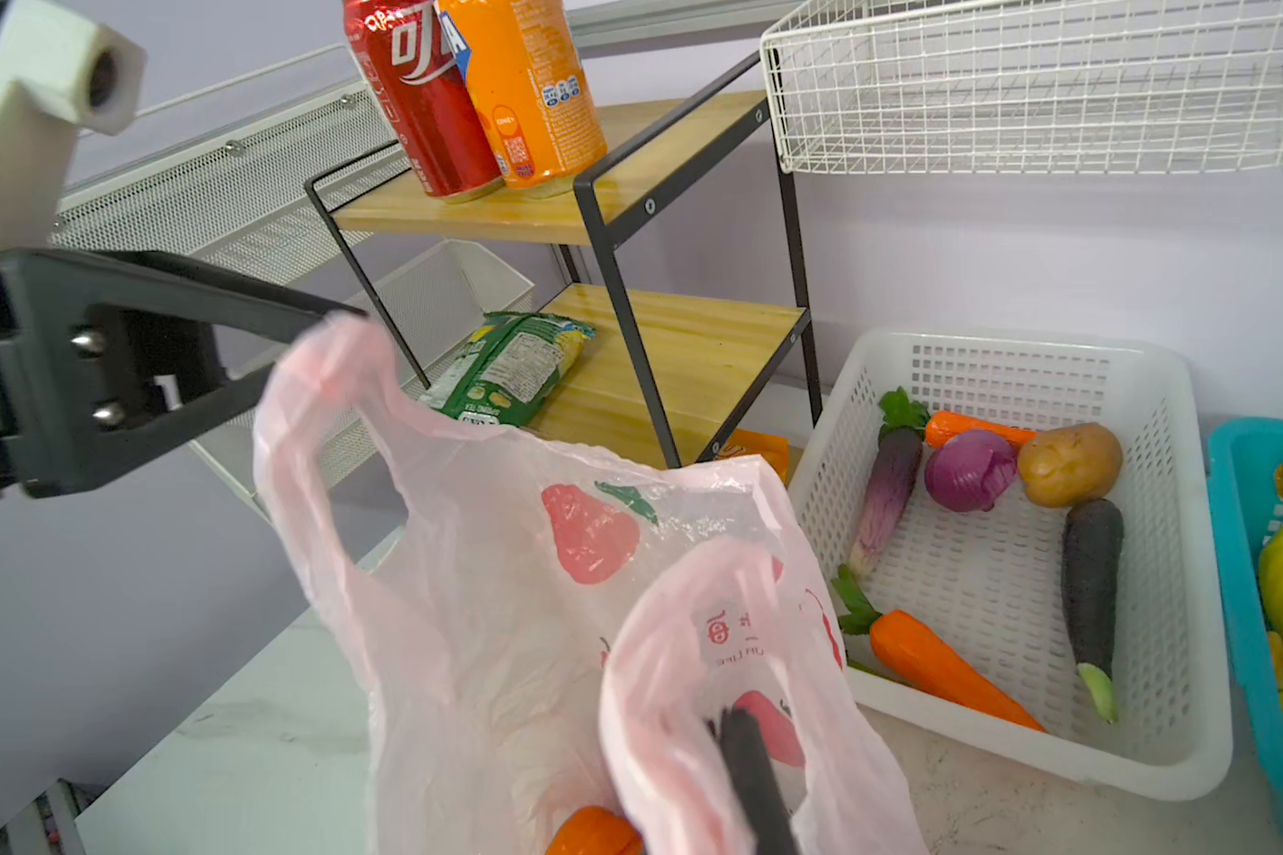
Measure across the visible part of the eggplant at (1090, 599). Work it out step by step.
Actual size ≈ 13.5 cm
Edges: (1088, 688), (1093, 501)
Size in the image = √((1093 - 1088)² + (688 - 501)²) = 187 px
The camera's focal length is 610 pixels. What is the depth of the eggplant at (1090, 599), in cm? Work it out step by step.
Depth = focal length × actual size / size in the image = 610 × 13.5 / 187 = 44.0 cm
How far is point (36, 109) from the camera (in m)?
0.18
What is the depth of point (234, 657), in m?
0.64
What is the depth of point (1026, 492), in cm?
50.6
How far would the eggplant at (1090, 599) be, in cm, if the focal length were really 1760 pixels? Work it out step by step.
Depth = focal length × actual size / size in the image = 1760 × 13.5 / 187 = 127.1 cm
